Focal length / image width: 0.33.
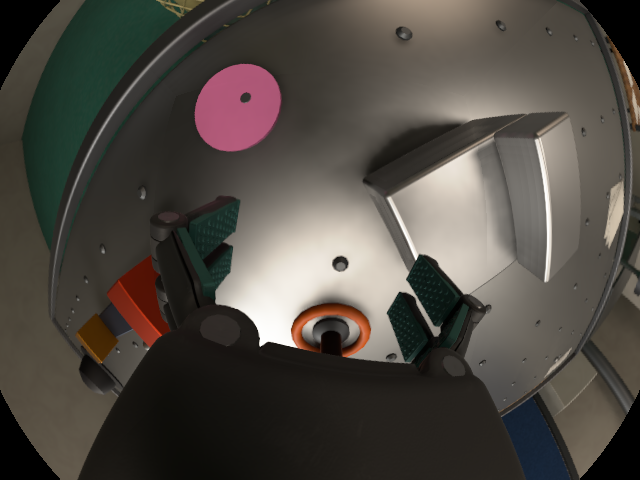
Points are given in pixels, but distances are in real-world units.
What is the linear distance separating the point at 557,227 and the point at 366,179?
0.635 ft

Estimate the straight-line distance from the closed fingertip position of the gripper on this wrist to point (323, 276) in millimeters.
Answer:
158

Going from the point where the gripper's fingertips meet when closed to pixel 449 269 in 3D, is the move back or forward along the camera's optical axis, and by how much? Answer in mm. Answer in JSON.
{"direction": "forward", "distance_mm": 35}

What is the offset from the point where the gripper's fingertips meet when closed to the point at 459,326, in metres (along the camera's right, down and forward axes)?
(0.048, 0.016, -0.068)

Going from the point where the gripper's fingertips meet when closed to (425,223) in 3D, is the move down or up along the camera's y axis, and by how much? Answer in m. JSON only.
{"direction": "up", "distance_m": 0.027}

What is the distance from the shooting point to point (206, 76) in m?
0.18

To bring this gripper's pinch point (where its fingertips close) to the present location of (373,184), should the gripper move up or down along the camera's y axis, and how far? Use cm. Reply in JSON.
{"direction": "up", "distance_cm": 6.4}

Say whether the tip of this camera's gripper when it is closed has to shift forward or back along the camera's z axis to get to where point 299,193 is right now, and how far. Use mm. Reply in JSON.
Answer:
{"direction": "forward", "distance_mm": 114}

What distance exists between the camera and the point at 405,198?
142 mm

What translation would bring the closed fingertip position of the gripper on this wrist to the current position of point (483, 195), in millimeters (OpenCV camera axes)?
(134, -52, 9)

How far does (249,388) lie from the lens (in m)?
0.03

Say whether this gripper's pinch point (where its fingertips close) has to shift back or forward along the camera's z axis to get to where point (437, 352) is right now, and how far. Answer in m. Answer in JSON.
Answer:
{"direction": "back", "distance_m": 0.083}

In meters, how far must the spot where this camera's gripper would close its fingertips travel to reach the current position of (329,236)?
0.14

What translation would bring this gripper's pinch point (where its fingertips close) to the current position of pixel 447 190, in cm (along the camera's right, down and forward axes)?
(9.5, -5.2, 1.0)

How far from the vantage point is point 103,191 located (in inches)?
9.34

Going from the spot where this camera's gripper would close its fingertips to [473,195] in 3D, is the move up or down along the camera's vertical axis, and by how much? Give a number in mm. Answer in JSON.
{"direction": "up", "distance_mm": 51}

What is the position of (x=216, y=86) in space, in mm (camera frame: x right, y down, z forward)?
(-122, -181, 185)

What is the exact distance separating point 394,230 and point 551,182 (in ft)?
0.48

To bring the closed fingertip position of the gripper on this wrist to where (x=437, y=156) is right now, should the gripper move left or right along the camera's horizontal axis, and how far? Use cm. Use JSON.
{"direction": "right", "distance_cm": 9.2}

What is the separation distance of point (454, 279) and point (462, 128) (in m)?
0.17
